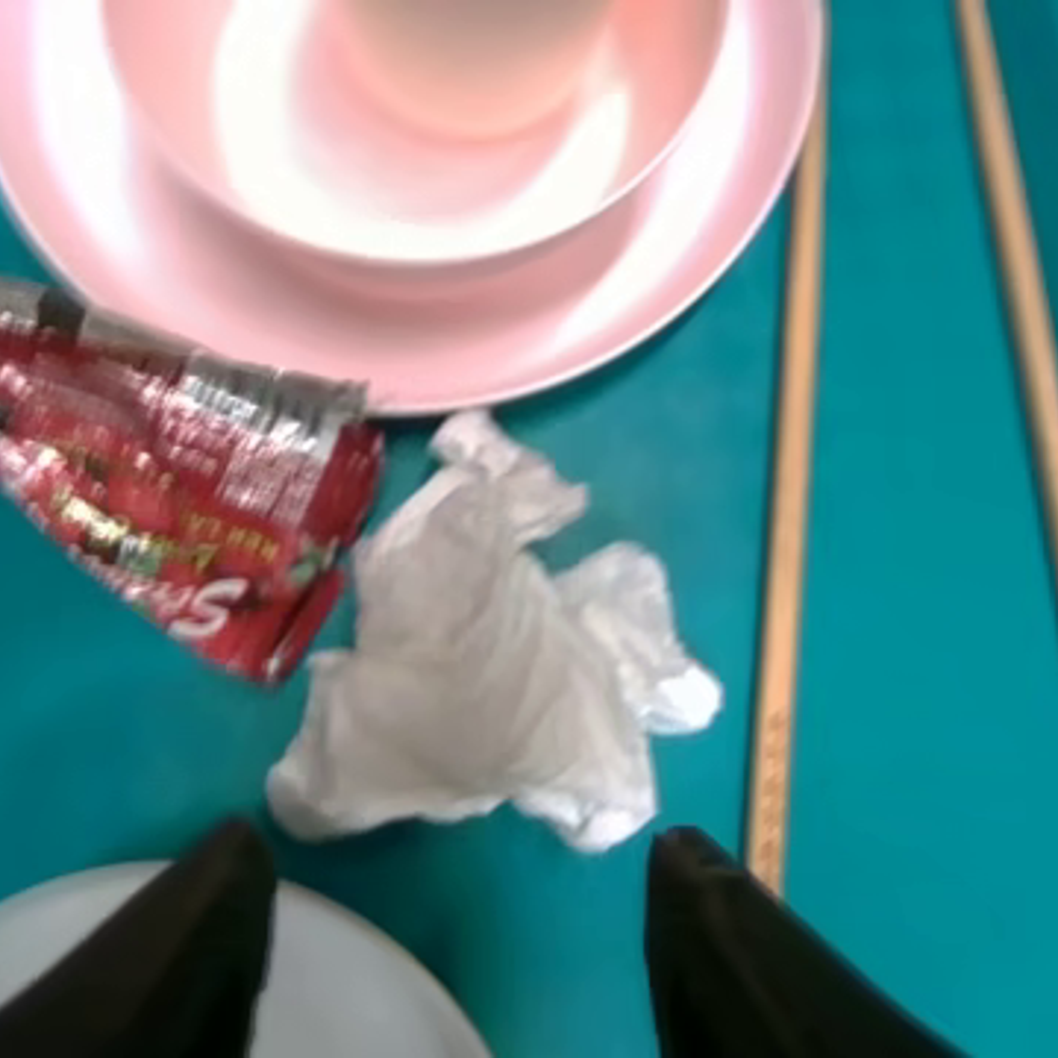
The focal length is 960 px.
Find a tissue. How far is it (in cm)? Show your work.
Position in the image: (504, 689)
Opposite edges: (359, 607), (654, 783)
Size in the image = sqrt((654 - 359)^2 + (783 - 607)^2) = 344 px
True size: about 5.8 cm
Distance from the camera = focal length * true size / size in the image = 960 * 5.8 / 344 = 16.2 cm
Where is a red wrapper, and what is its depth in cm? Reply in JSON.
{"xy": [189, 465], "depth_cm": 18.9}
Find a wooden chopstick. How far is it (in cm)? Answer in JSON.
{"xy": [1044, 401], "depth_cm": 21.3}
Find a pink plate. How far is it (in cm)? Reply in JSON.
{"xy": [483, 339], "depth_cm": 19.8}
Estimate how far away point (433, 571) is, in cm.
15.6
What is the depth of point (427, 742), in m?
0.15
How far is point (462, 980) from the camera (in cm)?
19.5
